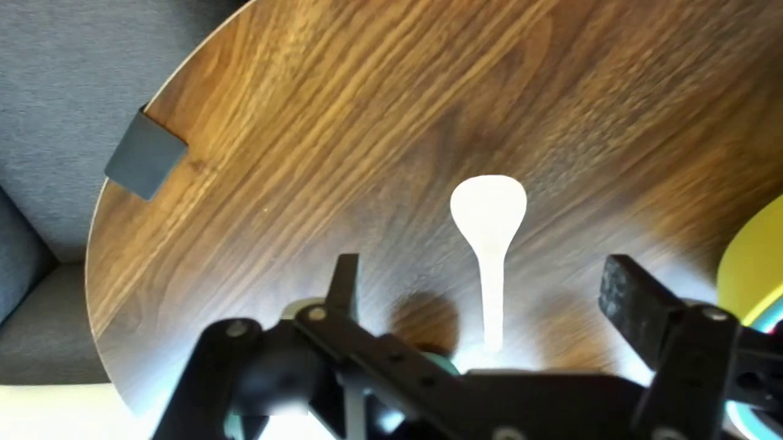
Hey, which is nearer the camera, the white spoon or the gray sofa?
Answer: The white spoon
